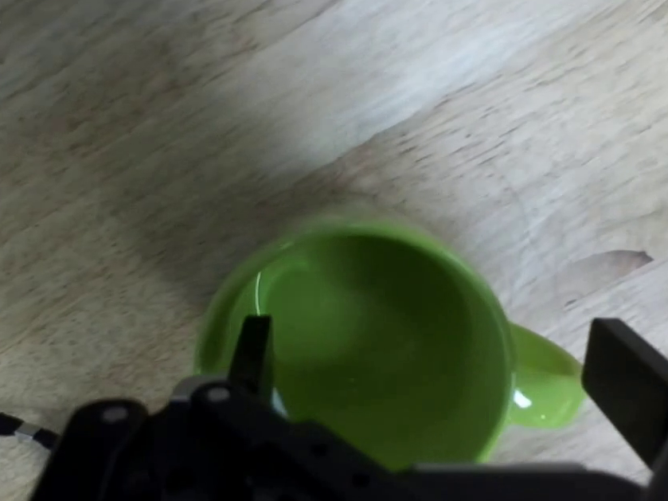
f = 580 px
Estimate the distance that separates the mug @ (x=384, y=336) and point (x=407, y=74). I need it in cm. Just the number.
10.4
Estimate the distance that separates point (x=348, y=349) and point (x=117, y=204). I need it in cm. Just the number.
11.2
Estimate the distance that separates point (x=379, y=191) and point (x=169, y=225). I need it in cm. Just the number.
8.7
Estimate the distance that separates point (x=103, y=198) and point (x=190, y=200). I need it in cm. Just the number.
3.5
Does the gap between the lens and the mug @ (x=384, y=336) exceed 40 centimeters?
Nope
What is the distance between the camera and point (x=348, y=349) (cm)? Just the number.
23.9
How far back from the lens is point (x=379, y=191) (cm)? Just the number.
24.0
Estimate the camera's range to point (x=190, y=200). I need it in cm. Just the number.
23.9
